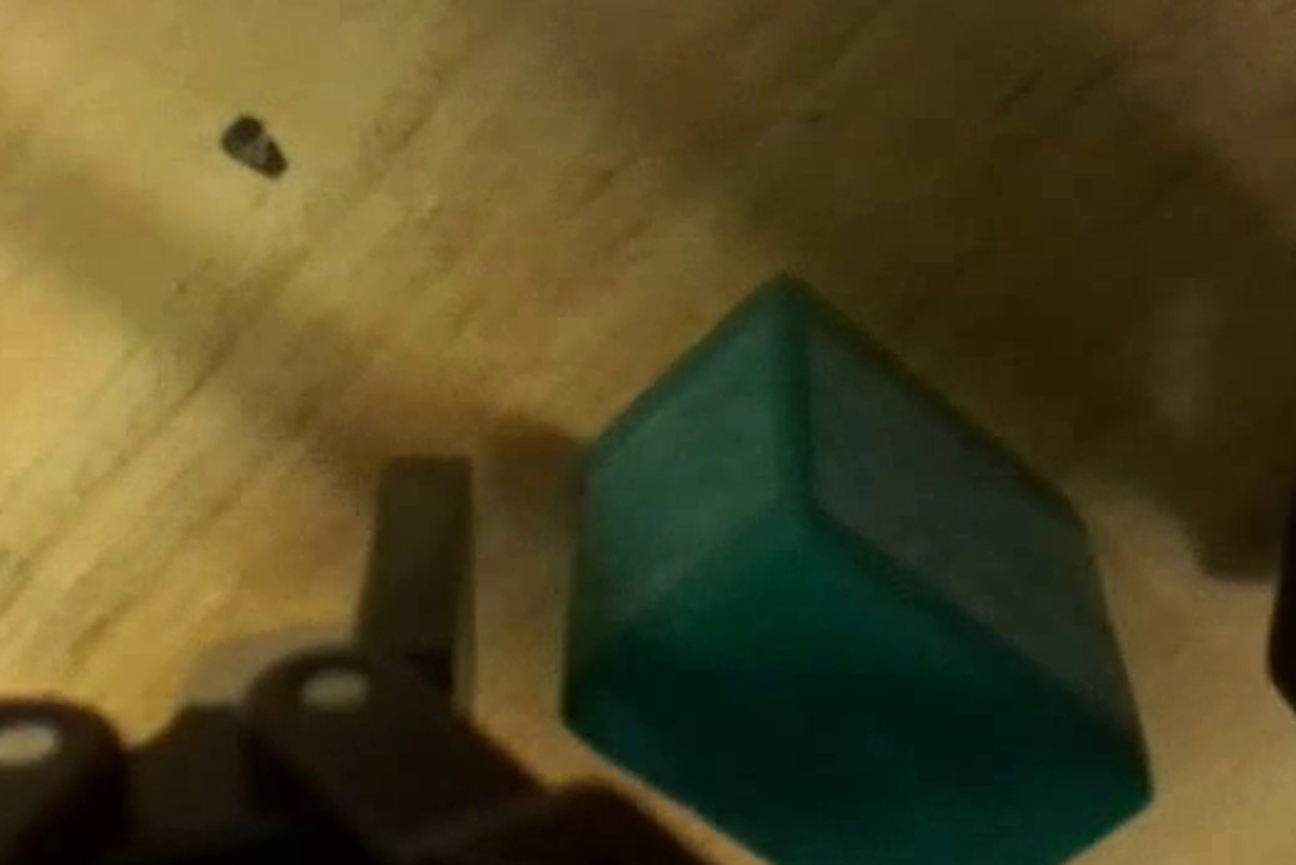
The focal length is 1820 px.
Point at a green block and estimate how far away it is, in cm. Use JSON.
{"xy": [848, 675], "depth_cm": 13.6}
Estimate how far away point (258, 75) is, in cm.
15.1
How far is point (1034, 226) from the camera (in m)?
0.15
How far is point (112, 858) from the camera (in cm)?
11.0
